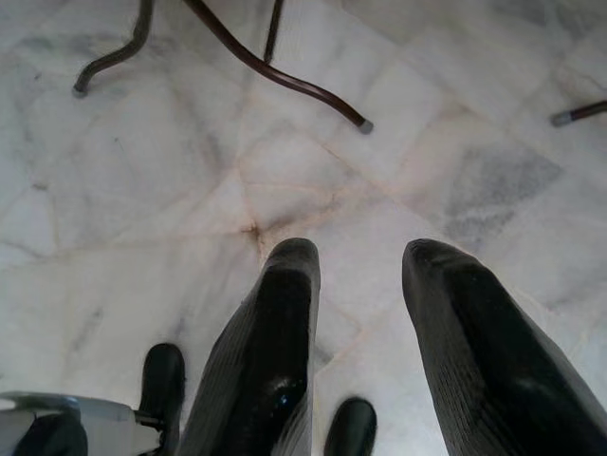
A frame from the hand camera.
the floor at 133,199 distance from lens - 77.4 cm
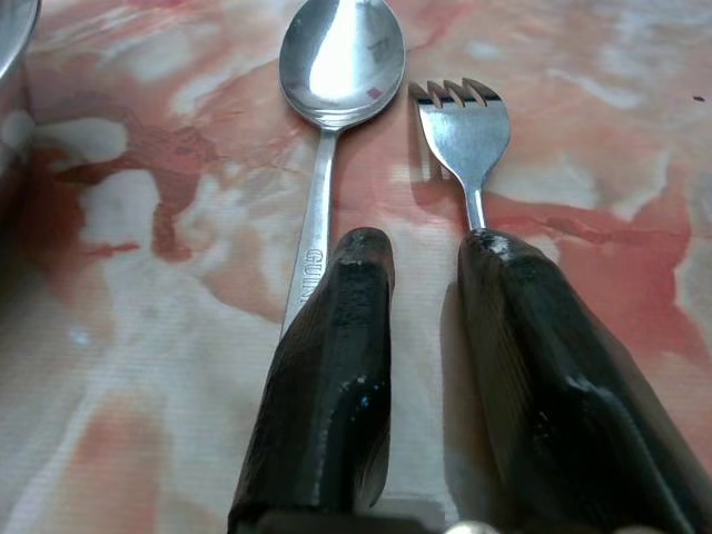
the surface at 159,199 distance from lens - 12.3 cm
